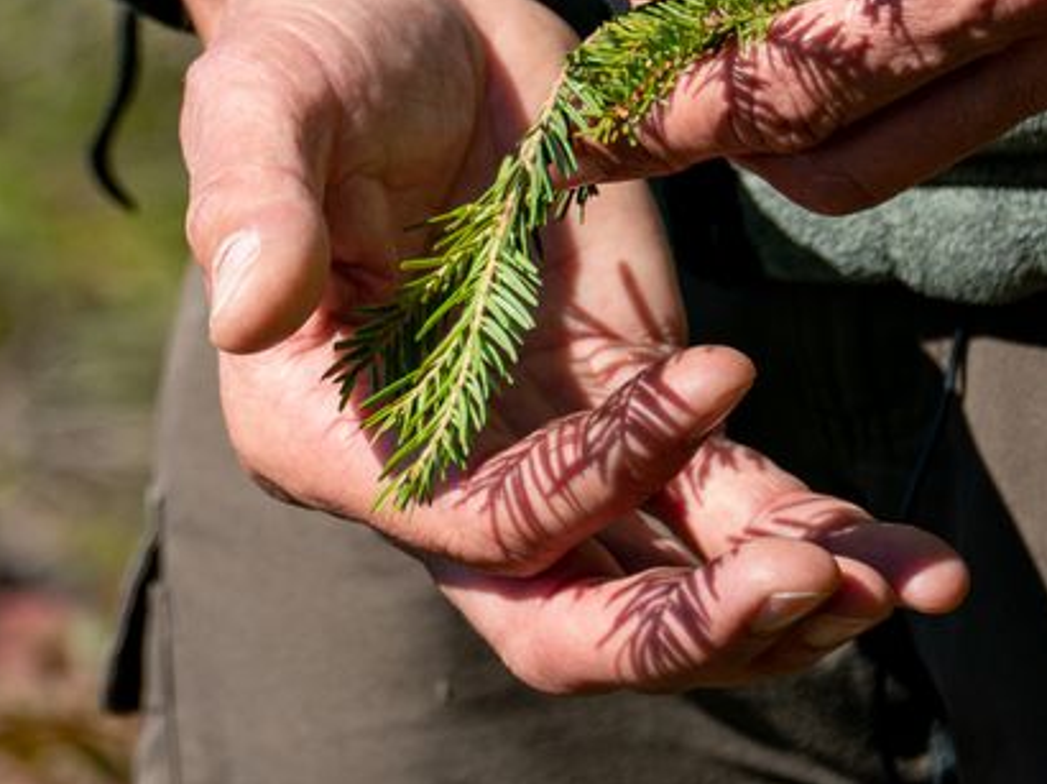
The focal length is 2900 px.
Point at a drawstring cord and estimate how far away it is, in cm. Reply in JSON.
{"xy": [116, 111], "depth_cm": 54.9}
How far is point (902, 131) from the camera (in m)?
0.392
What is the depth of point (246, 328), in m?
0.374
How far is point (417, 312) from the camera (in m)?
0.394
